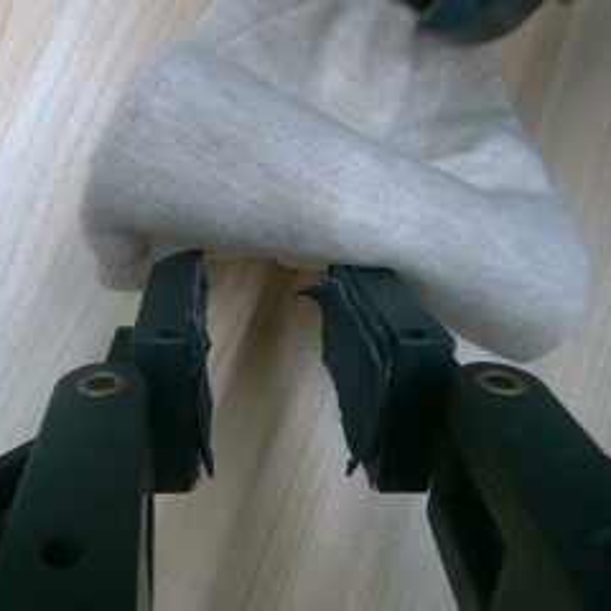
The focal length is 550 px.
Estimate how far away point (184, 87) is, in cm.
8.2
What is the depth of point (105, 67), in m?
0.145
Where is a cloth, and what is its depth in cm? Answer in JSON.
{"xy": [314, 143], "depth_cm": 8.3}
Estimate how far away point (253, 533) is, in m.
0.122
